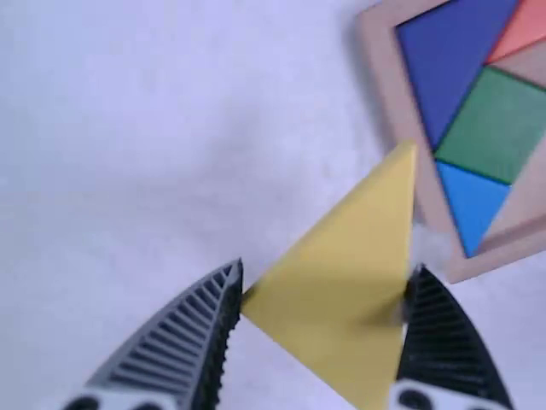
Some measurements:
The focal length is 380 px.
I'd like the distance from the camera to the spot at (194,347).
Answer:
~90 millimetres.
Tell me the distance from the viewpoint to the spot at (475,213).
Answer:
~161 millimetres.
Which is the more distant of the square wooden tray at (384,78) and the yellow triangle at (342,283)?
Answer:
The square wooden tray.
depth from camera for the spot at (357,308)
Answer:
~116 millimetres.
